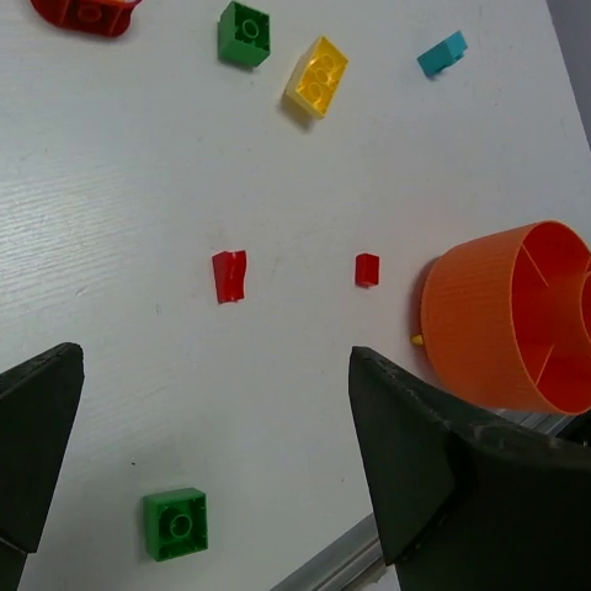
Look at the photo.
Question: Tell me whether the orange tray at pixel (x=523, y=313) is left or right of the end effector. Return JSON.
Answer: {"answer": "right"}

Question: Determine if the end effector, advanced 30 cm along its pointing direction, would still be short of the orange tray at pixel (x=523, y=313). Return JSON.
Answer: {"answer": false}

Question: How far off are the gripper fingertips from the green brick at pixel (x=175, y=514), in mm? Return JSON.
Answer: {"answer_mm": 163}

